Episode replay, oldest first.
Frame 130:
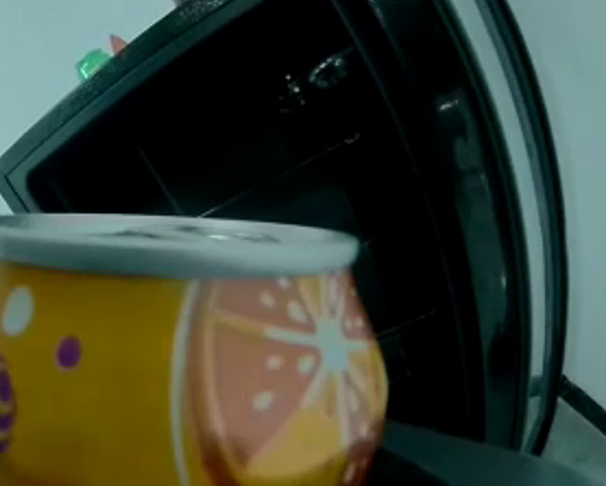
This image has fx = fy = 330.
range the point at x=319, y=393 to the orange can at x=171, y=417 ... 1.6 inches
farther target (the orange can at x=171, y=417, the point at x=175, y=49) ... The point at x=175, y=49
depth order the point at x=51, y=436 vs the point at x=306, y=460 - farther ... The point at x=306, y=460
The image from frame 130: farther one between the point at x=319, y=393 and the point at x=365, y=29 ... The point at x=365, y=29
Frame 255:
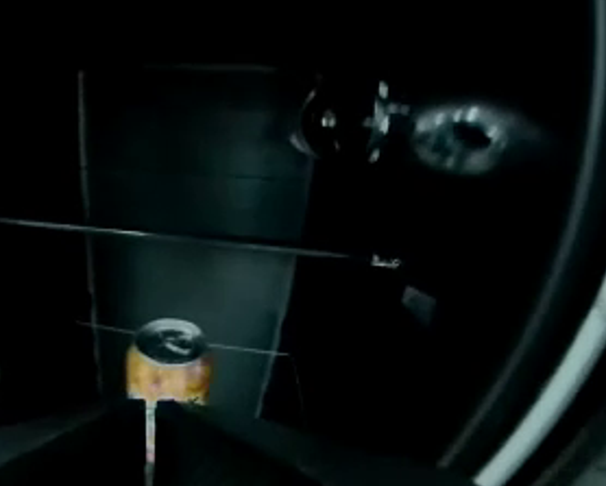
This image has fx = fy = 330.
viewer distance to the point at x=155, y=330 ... 8.7 inches
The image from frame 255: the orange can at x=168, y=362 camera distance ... 7.9 inches
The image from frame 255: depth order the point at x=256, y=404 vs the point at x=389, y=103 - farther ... The point at x=256, y=404
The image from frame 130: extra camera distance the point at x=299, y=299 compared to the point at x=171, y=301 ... 0.8 inches
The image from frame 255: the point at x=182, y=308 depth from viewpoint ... 16.1 inches
